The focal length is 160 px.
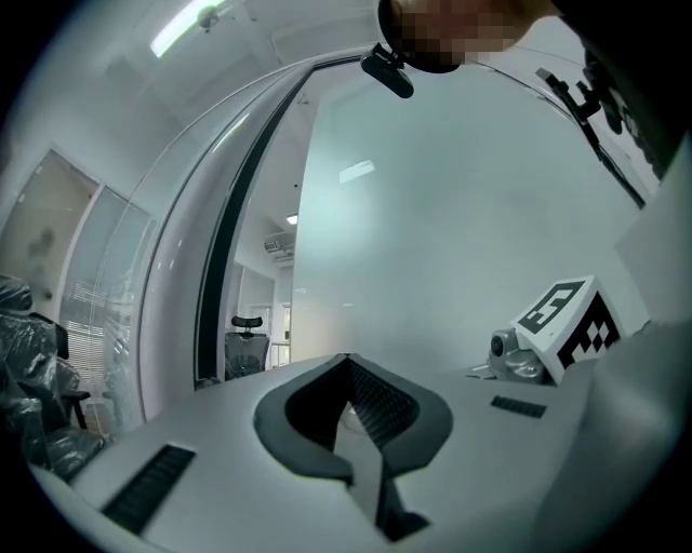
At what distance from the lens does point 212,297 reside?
0.132m

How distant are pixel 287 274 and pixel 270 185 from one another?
8.381 ft

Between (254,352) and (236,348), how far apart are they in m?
0.209

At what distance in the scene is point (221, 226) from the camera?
14.3 centimetres

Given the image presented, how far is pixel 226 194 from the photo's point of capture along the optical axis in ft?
0.473

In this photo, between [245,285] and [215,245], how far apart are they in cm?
383.0

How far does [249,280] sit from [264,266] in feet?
2.253

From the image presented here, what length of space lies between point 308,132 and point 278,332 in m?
4.476

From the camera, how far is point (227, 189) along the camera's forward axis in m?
0.144

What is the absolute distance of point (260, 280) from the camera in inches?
149.77

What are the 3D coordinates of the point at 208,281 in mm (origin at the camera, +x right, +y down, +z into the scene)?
(-130, 5, 127)

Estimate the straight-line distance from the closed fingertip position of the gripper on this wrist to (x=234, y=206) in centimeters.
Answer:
20.3

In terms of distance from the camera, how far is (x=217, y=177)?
5.17 inches

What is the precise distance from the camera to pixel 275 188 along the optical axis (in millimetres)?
2978

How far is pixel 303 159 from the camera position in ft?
7.881

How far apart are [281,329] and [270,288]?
119.3 centimetres

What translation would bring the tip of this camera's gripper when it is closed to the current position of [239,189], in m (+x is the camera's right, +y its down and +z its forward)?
(-0.142, -0.162, 0.060)

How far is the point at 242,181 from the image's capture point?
175 millimetres

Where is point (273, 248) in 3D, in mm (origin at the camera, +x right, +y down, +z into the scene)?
(-1959, -710, 4098)

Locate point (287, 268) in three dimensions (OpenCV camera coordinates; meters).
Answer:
(-1.783, -0.216, 4.714)
